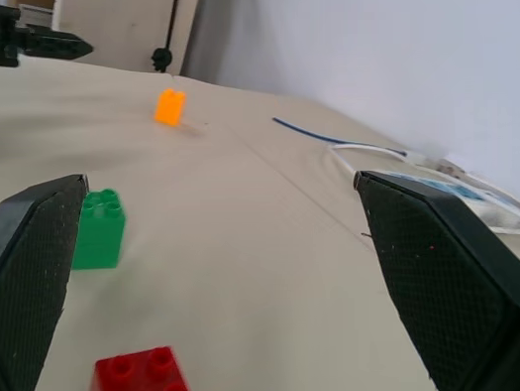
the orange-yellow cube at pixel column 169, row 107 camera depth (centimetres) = 53.1
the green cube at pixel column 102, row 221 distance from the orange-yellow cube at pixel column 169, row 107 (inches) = 12.4
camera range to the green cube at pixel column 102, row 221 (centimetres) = 23.4
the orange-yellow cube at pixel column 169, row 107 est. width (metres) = 0.036
